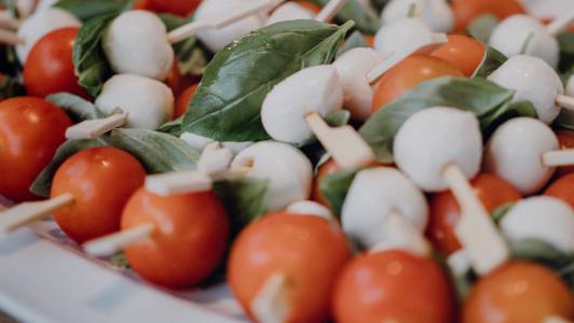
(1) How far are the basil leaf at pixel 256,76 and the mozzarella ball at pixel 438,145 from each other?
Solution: 0.059 m
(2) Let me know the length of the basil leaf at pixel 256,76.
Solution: 0.053 m
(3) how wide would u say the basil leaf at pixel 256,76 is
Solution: 0.027 m
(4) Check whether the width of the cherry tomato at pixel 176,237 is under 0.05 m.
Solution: Yes
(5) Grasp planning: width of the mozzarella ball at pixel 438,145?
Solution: 0.021 m
